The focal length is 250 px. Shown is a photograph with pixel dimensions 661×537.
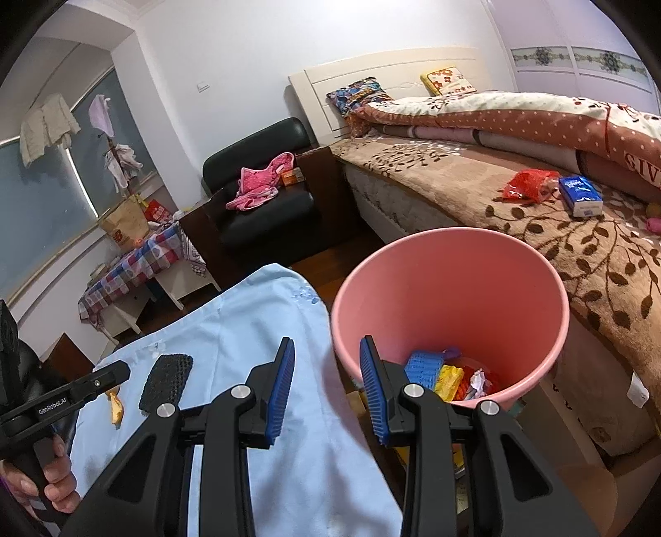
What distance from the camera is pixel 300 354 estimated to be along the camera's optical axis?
253 millimetres

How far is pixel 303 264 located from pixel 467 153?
3.424ft

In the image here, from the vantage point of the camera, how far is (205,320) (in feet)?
1.182

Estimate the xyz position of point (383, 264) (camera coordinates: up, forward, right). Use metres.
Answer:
(0.018, 0.291, 0.063)

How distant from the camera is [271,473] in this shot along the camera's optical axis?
159mm

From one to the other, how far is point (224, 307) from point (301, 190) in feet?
3.552

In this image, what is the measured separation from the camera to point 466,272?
0.917ft

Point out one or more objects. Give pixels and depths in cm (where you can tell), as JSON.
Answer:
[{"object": "crumpled white paper", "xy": [479, 378], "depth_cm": 25.7}, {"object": "red wrapper", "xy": [527, 186], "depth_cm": 27.1}, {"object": "pink bin", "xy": [450, 306], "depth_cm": 31.9}, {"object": "blue tissue pack", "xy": [581, 196]}]

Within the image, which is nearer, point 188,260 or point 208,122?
point 188,260

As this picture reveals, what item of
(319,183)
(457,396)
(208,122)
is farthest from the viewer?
(208,122)

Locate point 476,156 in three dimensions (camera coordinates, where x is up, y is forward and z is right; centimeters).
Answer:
(29.6, 47.9, 35.3)

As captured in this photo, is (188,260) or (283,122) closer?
(188,260)

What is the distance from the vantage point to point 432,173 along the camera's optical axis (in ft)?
1.653

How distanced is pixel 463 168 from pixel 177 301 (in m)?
1.751

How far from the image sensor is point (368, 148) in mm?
984

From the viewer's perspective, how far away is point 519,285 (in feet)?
0.723

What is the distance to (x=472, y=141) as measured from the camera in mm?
554

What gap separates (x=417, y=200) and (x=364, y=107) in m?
1.011
